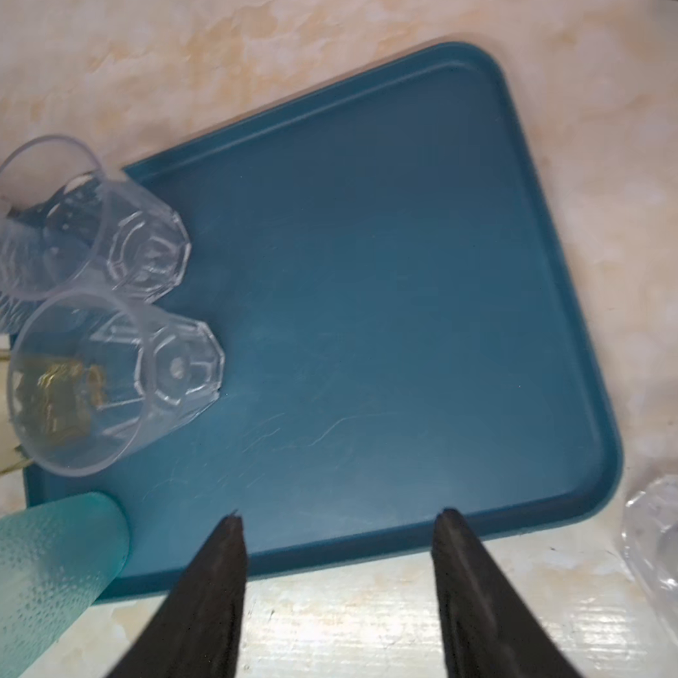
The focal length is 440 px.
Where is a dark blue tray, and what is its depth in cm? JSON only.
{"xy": [379, 283], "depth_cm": 27.9}
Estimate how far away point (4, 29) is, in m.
0.388
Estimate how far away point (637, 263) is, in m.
0.250
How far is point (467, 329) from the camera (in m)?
0.264
